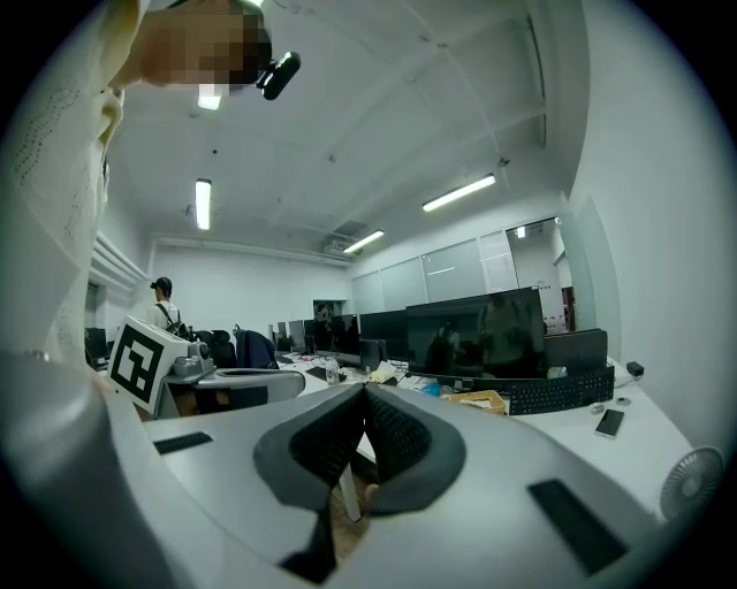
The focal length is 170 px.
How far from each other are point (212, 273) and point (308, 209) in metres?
2.427

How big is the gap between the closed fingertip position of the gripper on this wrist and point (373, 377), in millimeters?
1059

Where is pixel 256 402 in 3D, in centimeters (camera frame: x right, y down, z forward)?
(-10.3, 9.6, 13.0)

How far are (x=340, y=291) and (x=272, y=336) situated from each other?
243.0 centimetres

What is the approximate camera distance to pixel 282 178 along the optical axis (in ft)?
7.618

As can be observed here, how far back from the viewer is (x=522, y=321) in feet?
1.727

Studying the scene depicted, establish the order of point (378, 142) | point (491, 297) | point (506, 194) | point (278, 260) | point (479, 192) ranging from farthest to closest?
point (278, 260) → point (479, 192) → point (506, 194) → point (378, 142) → point (491, 297)

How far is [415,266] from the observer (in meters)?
3.585

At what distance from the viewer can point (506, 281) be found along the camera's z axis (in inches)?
93.66

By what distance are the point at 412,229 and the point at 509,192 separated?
2.005 meters

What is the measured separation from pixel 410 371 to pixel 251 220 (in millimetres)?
4068

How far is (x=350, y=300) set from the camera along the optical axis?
16.515 ft

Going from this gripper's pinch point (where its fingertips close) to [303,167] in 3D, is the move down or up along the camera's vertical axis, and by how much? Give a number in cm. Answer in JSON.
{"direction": "up", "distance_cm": 201.8}

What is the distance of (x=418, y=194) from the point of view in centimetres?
323.4

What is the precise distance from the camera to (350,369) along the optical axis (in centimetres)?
131.5

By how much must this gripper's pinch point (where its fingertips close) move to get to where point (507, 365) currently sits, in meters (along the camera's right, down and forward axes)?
(0.552, 0.209, 0.434)

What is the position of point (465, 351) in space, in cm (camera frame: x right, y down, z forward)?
(42.5, 23.0, 67.0)

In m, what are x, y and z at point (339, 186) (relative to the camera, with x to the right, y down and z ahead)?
(-0.507, -2.011, 2.785)

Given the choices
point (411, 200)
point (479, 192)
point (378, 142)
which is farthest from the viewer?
point (411, 200)

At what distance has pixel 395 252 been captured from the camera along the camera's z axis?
3.907 meters

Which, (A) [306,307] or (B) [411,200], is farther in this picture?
(A) [306,307]

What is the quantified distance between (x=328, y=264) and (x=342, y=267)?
474 millimetres

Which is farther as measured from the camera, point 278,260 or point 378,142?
point 278,260

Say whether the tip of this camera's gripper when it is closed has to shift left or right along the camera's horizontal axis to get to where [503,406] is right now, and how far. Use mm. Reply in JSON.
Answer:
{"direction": "right", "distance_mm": 436}

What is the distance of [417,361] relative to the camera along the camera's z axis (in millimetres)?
826

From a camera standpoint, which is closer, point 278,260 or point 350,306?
point 278,260

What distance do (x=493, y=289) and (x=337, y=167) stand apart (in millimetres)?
3231
